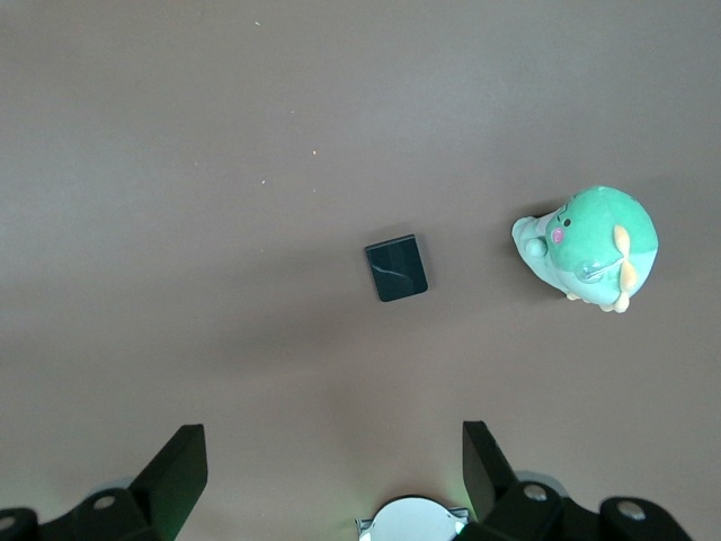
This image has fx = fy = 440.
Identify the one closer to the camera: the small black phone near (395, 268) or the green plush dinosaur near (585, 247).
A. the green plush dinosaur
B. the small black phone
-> A
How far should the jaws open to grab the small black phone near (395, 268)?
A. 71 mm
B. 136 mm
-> A
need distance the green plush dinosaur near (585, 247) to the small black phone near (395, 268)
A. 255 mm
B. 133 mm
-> A
